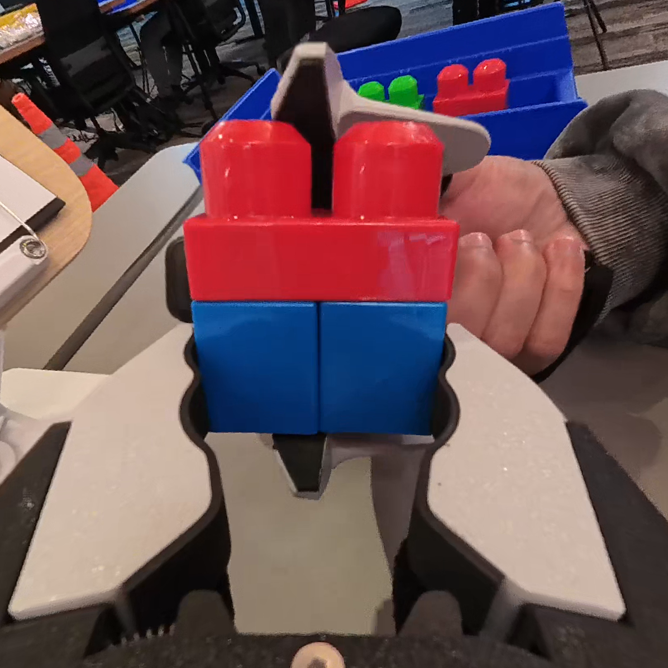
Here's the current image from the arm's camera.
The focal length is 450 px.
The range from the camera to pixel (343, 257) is 4.1 inches.
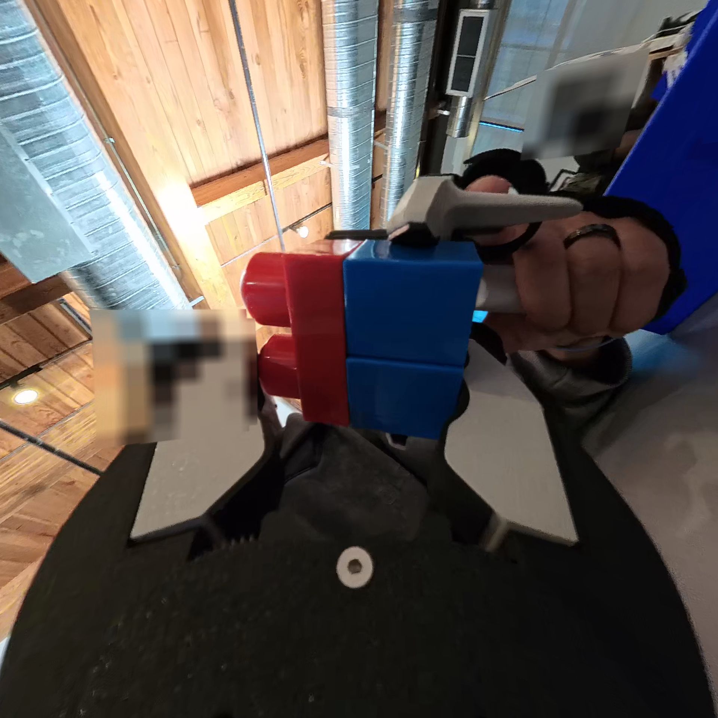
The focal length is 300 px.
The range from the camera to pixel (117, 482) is 2.6 inches.
